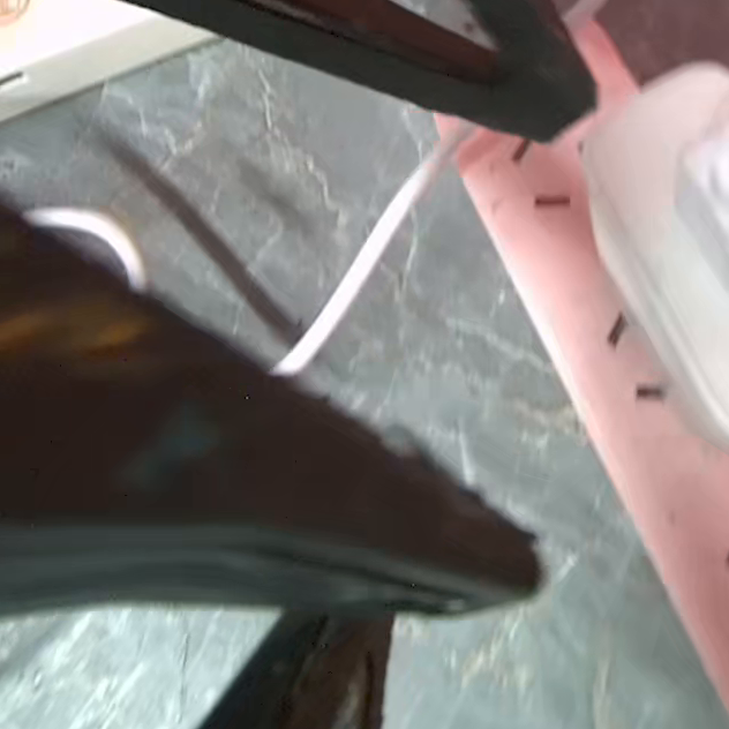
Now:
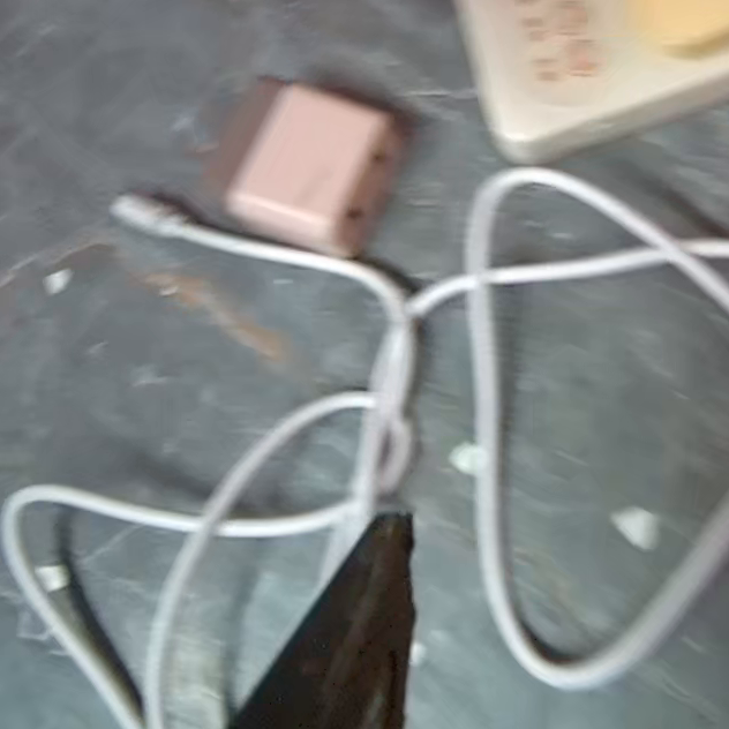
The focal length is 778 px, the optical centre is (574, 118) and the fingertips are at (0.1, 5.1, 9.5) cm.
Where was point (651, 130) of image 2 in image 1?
[114, 83]
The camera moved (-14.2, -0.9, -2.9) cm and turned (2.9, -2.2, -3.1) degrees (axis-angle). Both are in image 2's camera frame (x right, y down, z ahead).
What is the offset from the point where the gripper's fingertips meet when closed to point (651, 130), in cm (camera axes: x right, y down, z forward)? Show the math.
Match in image 1: (114, 83)
Lens distortion: small
Without the rotation = (114, 83) rotated by (-2.9, 2.2, 3.1) degrees = (156, 99)
Disparity in x = 156 - 651 = -495 px
Pixels from centre = 156 - 574 = -418 px
Depth = (focal length * move right - pixels from centre * move ahead) / disparity = (778 * (-14.2) - (-418) * (-2.9)) / (-495) = (-11047.6 - 1212.2) / (-495) = -12259.8 / (-495) = 24.8 cm
Right of the camera = (x - centre x) * depth / focal length = (651 - 574) * 24.8 / 778 = 2.5 cm
Down from the camera = (y - centre y) * depth / focal length = (130 - 118) * 24.8 / 778 = 0.4 cm
From the fingertips = (right, down, depth) - fingertips = (2.5, 0.4, 24.8) - (0.1, 5.1, 9.5) = (2.4, -4.7, 15.3) cm
Would closing now pinch that exact spot? no
